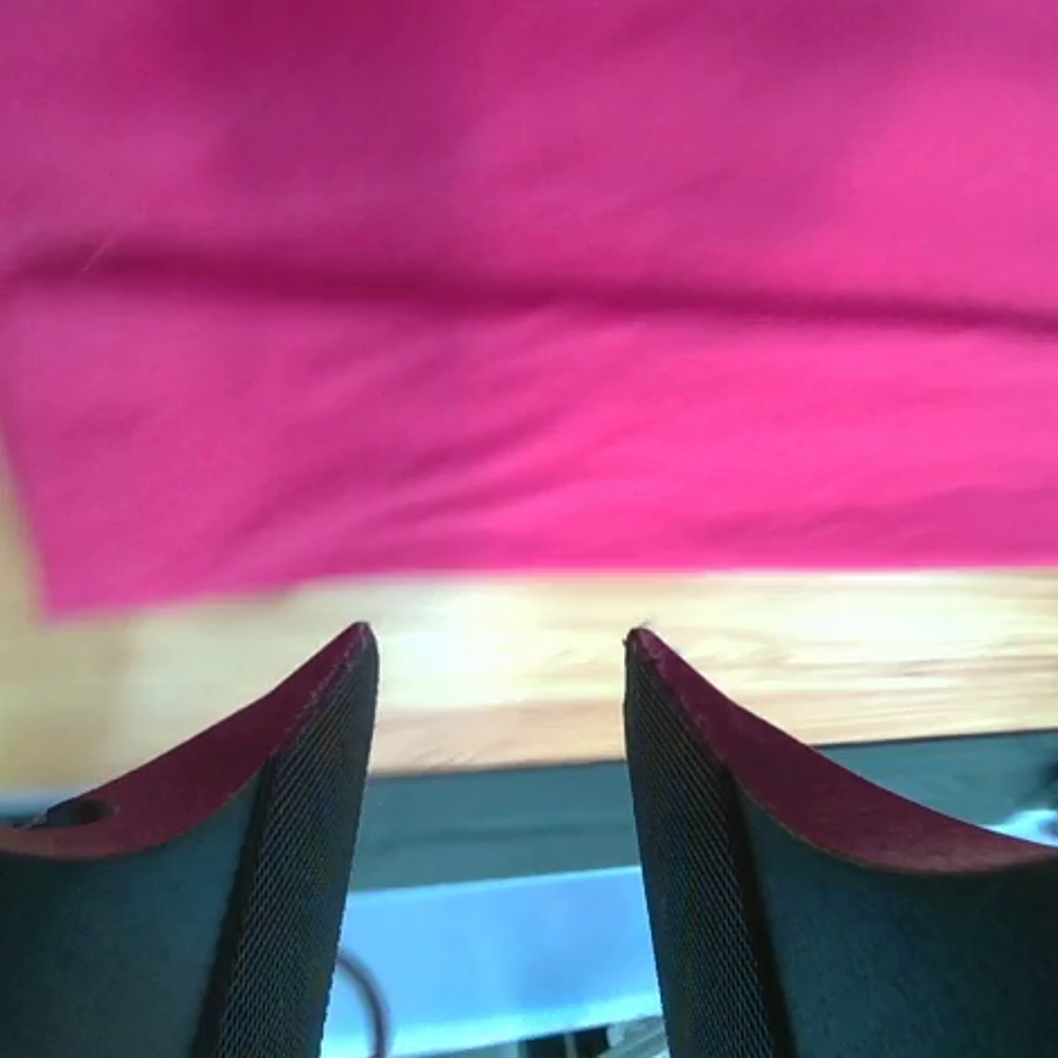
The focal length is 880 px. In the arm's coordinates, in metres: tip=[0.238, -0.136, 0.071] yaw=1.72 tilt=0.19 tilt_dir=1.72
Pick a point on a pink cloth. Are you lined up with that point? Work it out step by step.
Pink cloth: at (342, 277)
Where the gripper would land: (446, 401)
Error right in the picture ≈ -0.018 m
Error up in the picture ≈ 0.034 m
Picture right, in the arm's axes = (cos(yaw), sin(yaw)) = (cos(1.72), sin(1.72)) = (-0.149, 0.989)
Picture up, in the arm's axes = (-sin(yaw), cos(yaw)) = (-0.989, -0.149)
Move = error right × picture right + error up × picture up = -0.018 × (-0.149, 0.989) + 0.034 × (-0.989, -0.149) = (-0.031, -0.023) m
New position = tip + move = (0.238, -0.136) + (-0.031, -0.023) = (0.207, -0.159) m
Length of the move = √((-0.031)² + (-0.023)²) = 0.039 m
Lined up (within 0.02 m)? 0.039 ≥ 0.02, so no
